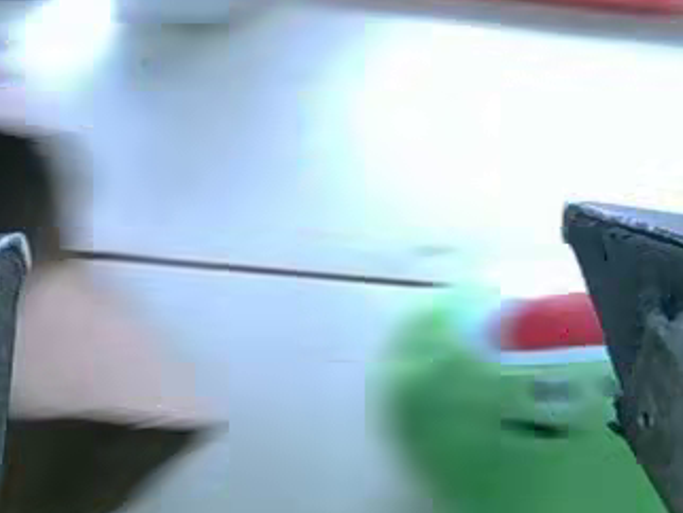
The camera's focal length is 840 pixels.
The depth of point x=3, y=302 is 10 cm.
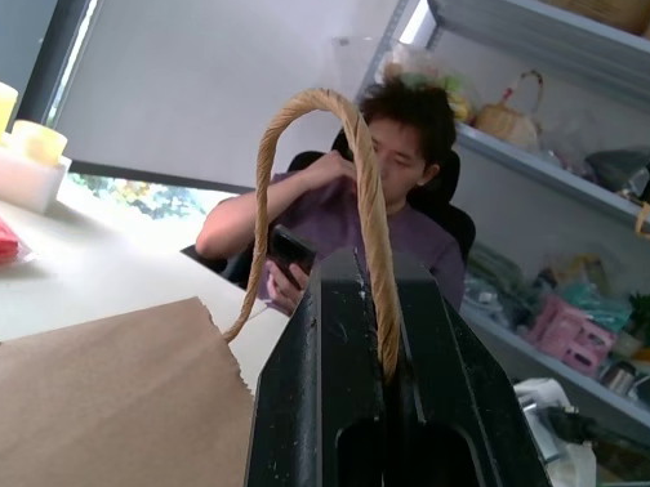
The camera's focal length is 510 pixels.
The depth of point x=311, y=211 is 107 cm.
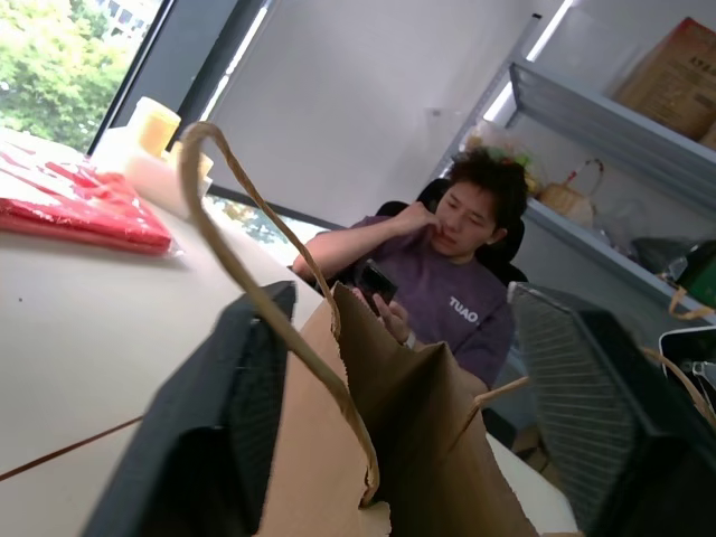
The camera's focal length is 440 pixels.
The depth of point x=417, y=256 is 111 cm.
